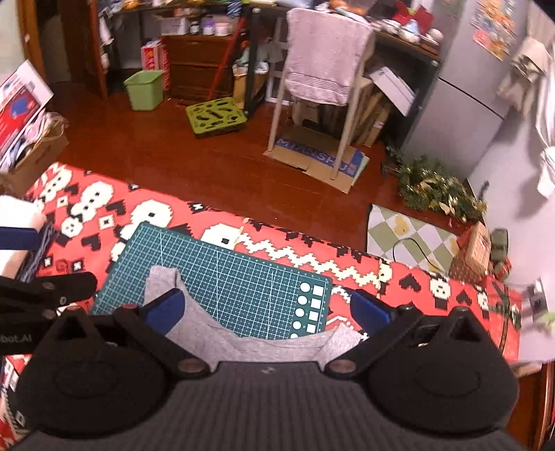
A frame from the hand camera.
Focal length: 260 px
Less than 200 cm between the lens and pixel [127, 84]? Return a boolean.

true

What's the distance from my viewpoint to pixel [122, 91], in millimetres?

1664 mm

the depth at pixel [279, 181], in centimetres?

121.6 cm

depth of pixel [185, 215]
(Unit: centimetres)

39.7 cm

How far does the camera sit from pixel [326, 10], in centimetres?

95.3 cm

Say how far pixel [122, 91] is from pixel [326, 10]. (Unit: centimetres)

165.0 cm

